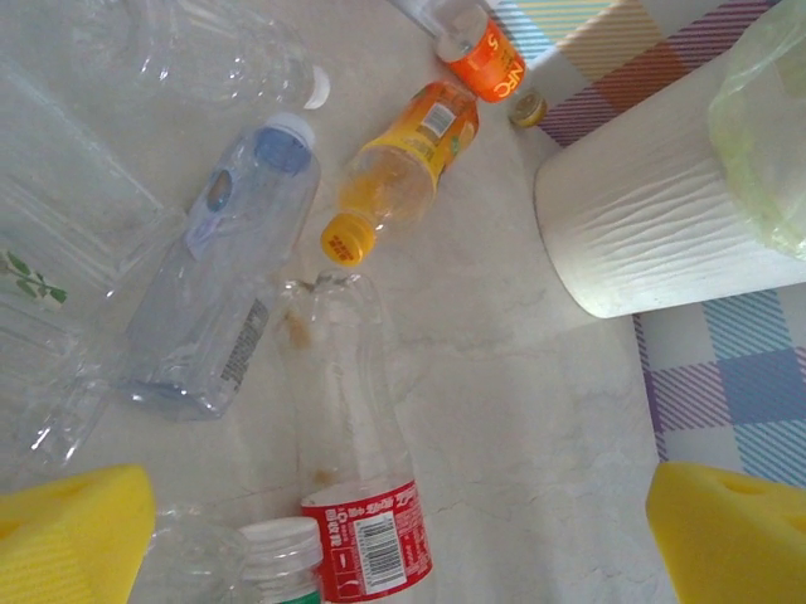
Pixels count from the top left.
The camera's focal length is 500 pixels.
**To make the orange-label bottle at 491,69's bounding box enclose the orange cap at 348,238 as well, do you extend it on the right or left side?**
left

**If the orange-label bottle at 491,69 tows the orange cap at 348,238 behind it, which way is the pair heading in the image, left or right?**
right

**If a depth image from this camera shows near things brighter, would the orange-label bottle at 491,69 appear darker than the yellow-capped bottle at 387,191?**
yes

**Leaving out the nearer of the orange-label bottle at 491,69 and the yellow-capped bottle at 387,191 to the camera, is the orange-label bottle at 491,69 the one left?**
yes

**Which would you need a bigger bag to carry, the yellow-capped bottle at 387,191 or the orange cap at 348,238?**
the yellow-capped bottle

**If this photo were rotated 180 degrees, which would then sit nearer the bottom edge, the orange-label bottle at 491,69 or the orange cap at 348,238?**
the orange-label bottle

